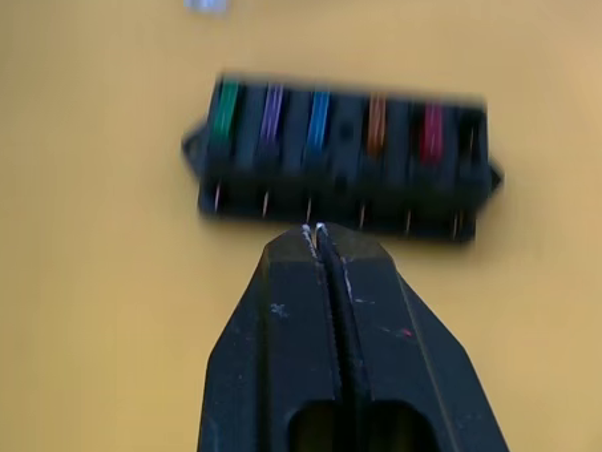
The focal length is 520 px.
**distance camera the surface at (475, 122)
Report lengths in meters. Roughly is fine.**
Depth: 0.17m.

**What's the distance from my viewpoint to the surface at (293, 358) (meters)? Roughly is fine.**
I'd say 0.06m.

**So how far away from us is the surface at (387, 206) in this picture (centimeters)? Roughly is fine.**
17cm from the camera.

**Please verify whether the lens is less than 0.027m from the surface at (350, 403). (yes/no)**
No.

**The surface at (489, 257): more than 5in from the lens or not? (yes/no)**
Yes.

